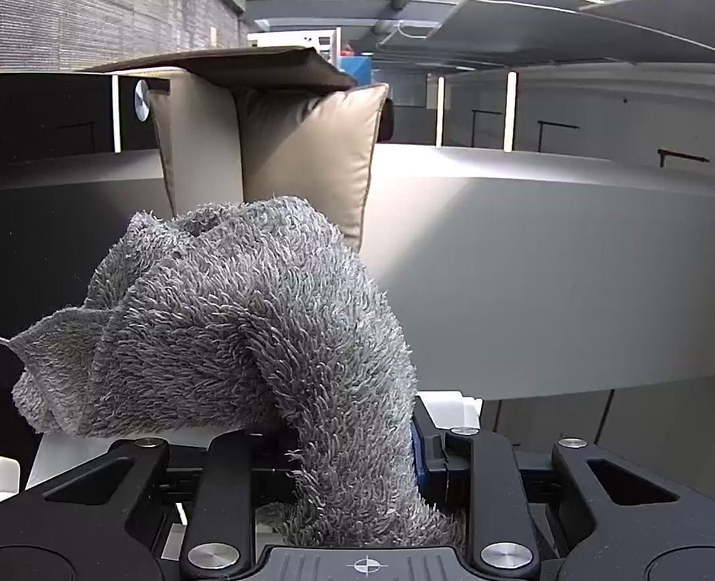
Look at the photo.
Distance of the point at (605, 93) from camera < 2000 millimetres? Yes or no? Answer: No.
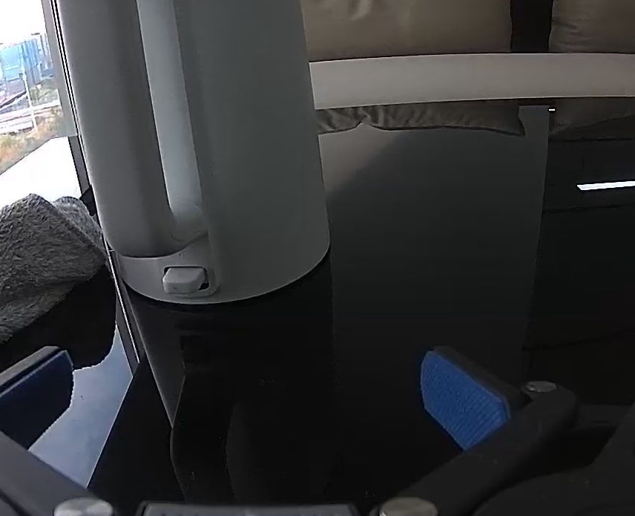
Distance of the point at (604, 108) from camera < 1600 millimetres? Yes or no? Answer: Yes.
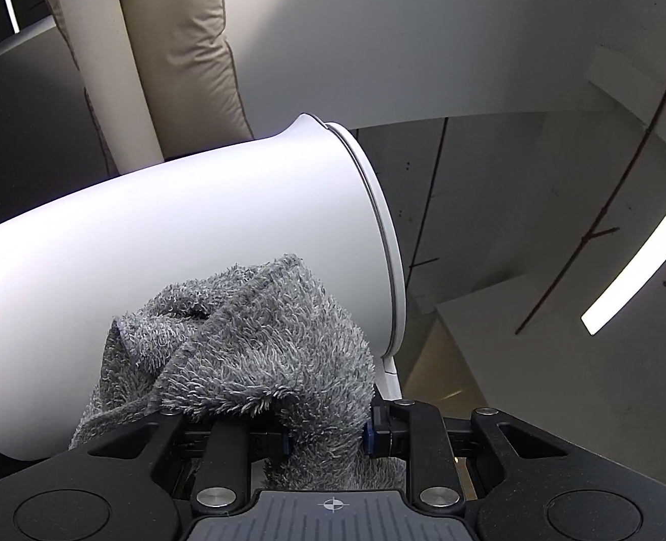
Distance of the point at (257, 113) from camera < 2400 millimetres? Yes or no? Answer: Yes.
